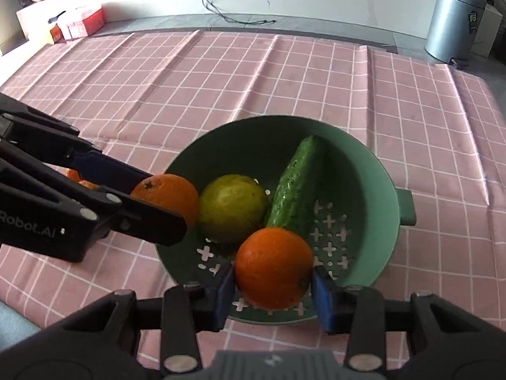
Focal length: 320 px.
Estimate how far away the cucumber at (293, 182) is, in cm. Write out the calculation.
Physical span ≈ 3.4 cm
Edges: (279, 180), (317, 188)
Apparent span = sqrt((317 - 279)^2 + (188 - 180)^2) = 39 px
Depth = focal length * physical span / apparent span = 320 * 3.4 / 39 = 27.9 cm
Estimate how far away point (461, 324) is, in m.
0.07
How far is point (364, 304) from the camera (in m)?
0.09
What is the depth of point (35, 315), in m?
0.25
